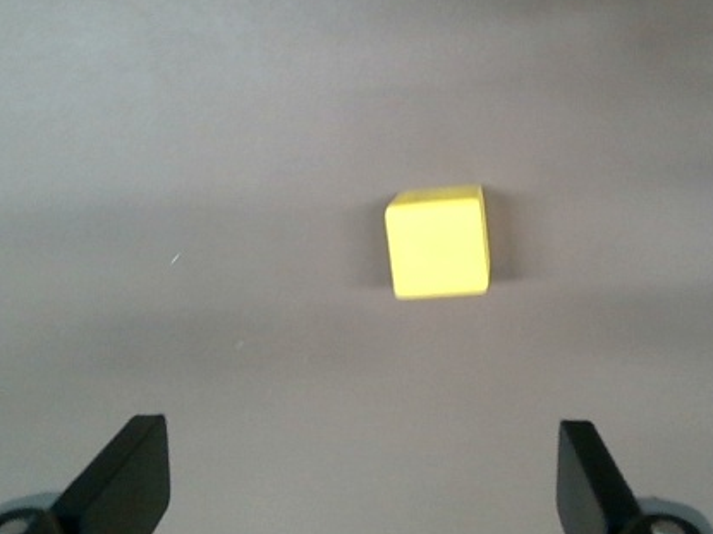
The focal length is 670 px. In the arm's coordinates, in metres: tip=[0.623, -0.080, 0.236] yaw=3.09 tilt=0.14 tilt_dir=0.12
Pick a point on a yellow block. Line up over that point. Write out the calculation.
Yellow block: at (437, 236)
Spot straight below the gripper: (437, 260)
Offset right in the picture ≈ -0.001 m
Offset up in the picture ≈ 0.013 m
Picture right, in the arm's axes = (cos(yaw), sin(yaw)) = (cos(3.09), sin(3.09)) = (-0.999, 0.052)
Picture up, in the arm's axes = (-sin(yaw), cos(yaw)) = (-0.052, -0.999)
Move = offset right × picture right + offset up × picture up = -0.001 × (-0.999, 0.052) + 0.013 × (-0.052, -0.999) = (0.000, -0.013) m
New position = tip + move = (0.623, -0.080) + (0.000, -0.013) = (0.623, -0.093) m
Length of the move = √(0.000² + (-0.013)²) = 0.013 m
Lined up before moving (within 0.02 m)? 0.013 < 0.02, so yes
